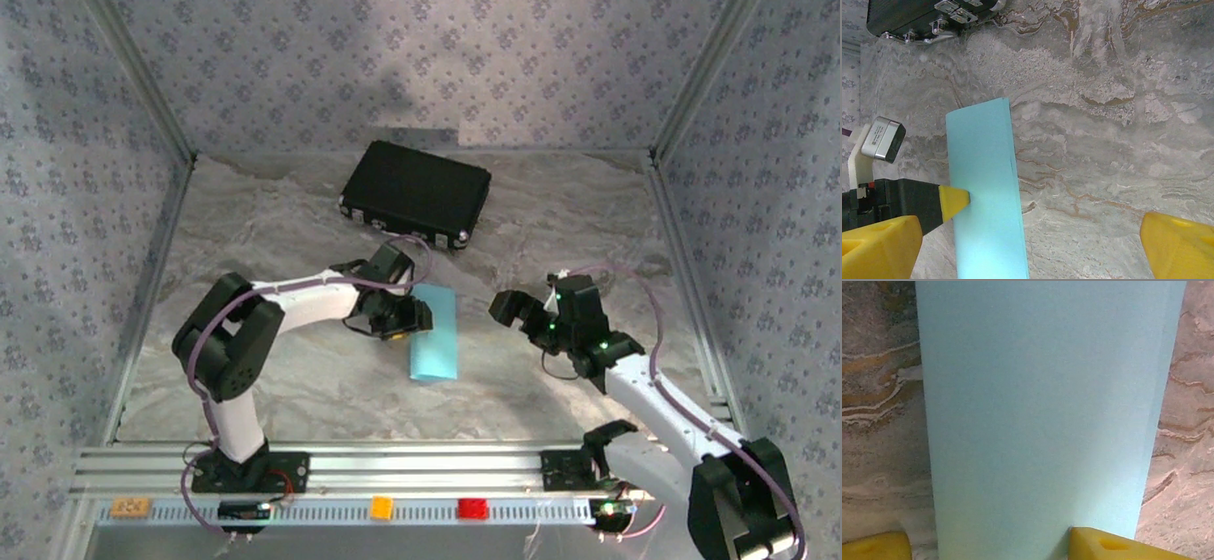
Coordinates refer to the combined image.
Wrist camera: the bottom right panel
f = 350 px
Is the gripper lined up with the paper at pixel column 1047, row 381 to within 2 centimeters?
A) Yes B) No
B)
